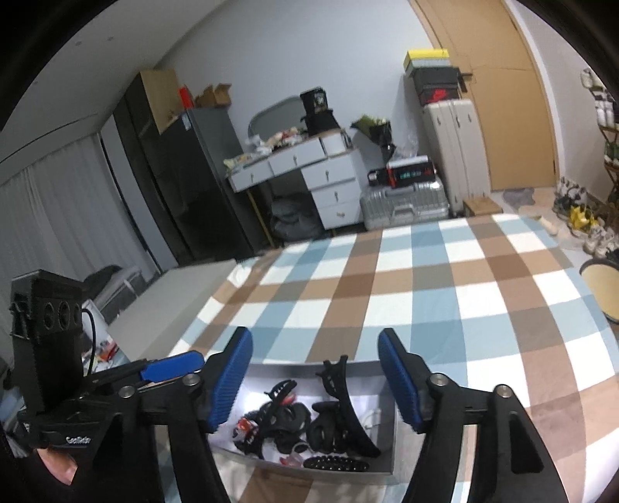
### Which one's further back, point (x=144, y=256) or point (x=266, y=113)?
Point (x=144, y=256).

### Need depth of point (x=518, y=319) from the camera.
20 cm.

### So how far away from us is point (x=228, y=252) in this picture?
211 cm.

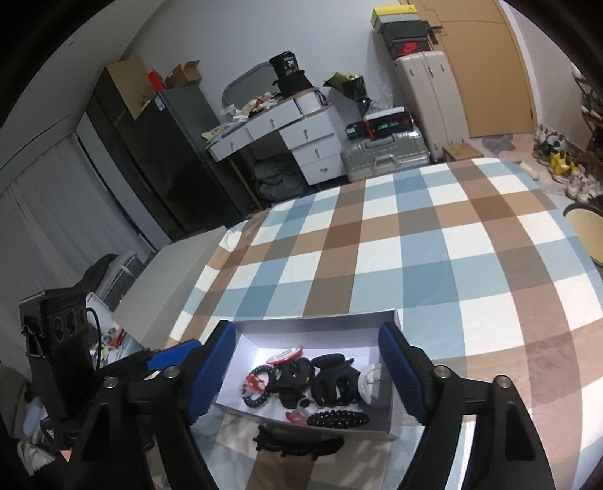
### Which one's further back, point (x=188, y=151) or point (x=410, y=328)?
Point (x=188, y=151).

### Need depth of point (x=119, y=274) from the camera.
126 cm.

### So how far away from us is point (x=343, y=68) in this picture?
127 cm.

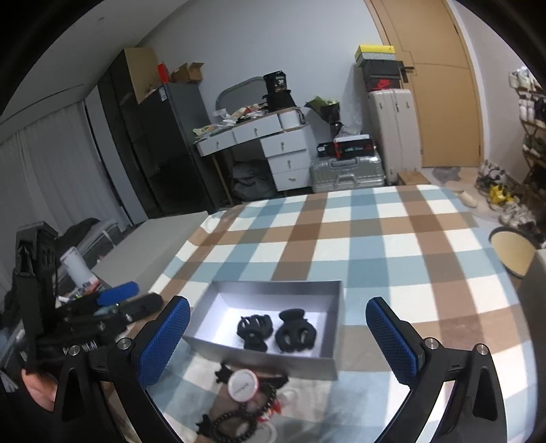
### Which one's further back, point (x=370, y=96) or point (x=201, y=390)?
Point (x=370, y=96).

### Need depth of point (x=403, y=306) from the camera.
23 cm.

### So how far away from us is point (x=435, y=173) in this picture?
142 cm.

